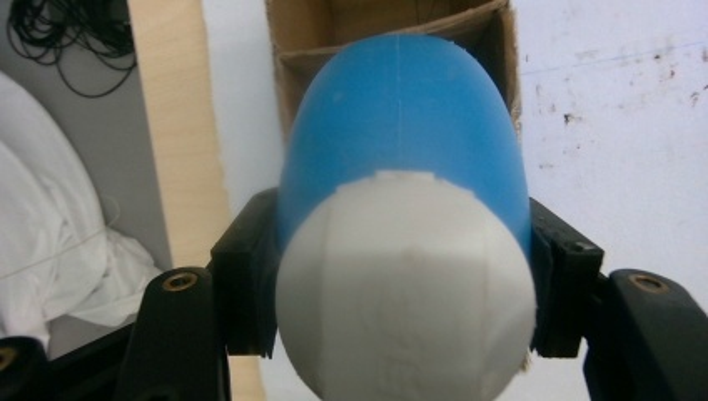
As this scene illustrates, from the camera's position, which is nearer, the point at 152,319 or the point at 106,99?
the point at 152,319

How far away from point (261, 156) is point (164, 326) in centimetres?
29.5

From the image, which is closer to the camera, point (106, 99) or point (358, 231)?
point (358, 231)

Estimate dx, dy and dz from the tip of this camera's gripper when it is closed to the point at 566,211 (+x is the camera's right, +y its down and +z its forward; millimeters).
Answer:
(165, 1, 183)

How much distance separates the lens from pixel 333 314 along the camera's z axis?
0.199 ft

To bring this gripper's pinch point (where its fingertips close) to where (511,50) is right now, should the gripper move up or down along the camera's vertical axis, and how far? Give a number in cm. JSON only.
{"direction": "up", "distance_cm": 6.6}

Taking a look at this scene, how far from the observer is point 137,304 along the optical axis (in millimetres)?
1140

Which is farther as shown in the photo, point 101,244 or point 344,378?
point 101,244

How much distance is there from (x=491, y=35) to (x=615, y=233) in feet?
0.754

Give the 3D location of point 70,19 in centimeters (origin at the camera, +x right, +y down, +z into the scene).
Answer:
(-88.2, -56.5, 111.8)

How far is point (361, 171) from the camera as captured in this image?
0.236 feet

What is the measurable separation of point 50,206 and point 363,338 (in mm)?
1410

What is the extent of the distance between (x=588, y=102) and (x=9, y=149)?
148.6 cm

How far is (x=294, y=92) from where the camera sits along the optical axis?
16.4cm

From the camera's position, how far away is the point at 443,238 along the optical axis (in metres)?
0.061

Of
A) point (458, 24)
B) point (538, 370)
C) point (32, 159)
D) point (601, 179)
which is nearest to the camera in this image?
point (458, 24)

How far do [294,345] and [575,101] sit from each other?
31.0 cm

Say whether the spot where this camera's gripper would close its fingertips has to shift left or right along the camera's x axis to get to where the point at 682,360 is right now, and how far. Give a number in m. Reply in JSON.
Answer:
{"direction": "right", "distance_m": 0.040}

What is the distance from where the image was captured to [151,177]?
3.679ft

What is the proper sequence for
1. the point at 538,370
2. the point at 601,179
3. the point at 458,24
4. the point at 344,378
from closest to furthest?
the point at 344,378, the point at 458,24, the point at 601,179, the point at 538,370

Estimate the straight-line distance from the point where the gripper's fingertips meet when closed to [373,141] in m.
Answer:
0.045

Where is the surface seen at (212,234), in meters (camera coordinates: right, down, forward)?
(-0.146, 0.035, 0.372)

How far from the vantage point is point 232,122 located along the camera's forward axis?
1.144 ft

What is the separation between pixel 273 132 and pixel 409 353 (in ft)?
1.007

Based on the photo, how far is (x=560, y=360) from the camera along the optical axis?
30.9 cm

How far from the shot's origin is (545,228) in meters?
0.085

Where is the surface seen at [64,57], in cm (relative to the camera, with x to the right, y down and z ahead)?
(-92.6, -45.7, 114.6)
